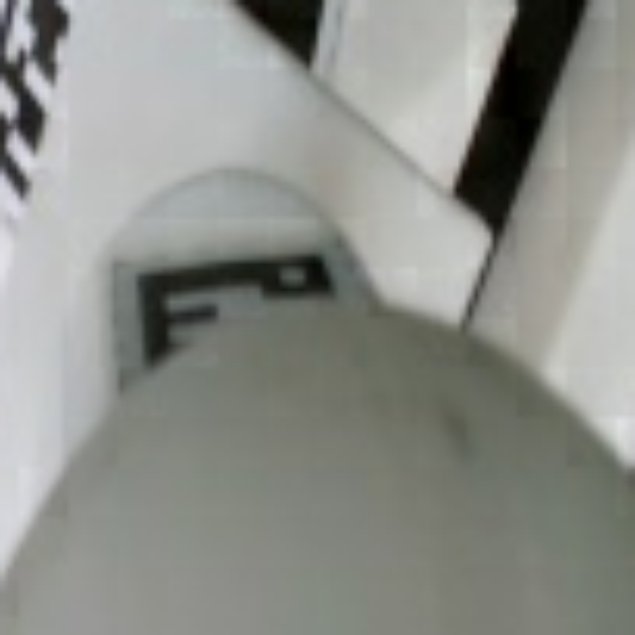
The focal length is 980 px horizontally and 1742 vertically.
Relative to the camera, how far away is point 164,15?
12.6 cm

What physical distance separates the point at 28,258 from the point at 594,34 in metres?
0.113

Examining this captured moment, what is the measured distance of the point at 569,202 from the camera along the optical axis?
0.185m

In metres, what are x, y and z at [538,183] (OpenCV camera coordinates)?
(0.041, -0.014, 0.197)

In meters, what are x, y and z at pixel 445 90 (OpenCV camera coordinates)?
(0.022, -0.022, 0.181)

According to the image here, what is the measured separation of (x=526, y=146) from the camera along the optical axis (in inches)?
8.01

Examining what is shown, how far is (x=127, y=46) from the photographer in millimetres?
126

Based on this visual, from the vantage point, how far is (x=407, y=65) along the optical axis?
7.04 inches

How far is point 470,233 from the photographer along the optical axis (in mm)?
137

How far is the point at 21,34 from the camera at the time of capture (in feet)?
0.569

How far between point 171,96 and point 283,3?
4.7cm

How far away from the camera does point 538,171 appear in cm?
19.8

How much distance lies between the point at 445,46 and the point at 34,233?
3.26 inches

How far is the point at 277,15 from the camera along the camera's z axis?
0.556 ft

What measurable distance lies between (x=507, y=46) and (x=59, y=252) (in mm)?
102

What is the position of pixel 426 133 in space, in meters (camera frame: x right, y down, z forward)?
(0.019, -0.018, 0.179)

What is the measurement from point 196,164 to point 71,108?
1.7cm
